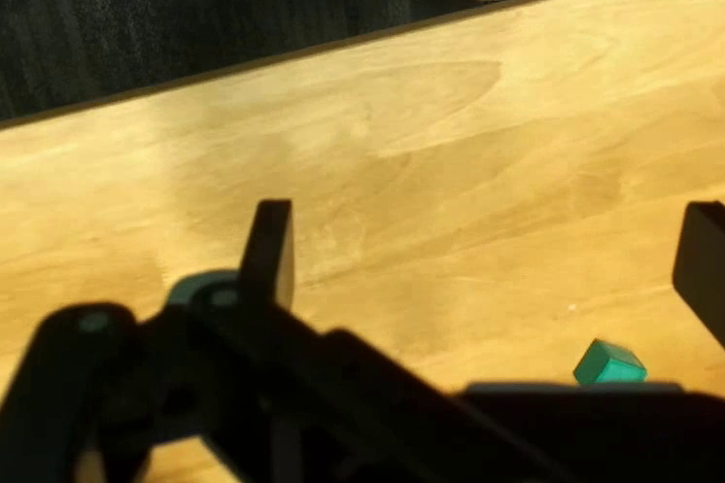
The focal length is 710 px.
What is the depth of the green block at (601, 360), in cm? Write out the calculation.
Actual size: about 4.1 cm
Edges: (580, 362), (638, 359)
Apparent size = sqrt((638 - 580)^2 + (362 - 359)^2) = 58 px
Distance = focal length * actual size / apparent size = 710 * 4.1 / 58 = 50.2 cm
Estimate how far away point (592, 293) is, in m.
0.502
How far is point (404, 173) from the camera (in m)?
0.443
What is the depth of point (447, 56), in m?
0.418
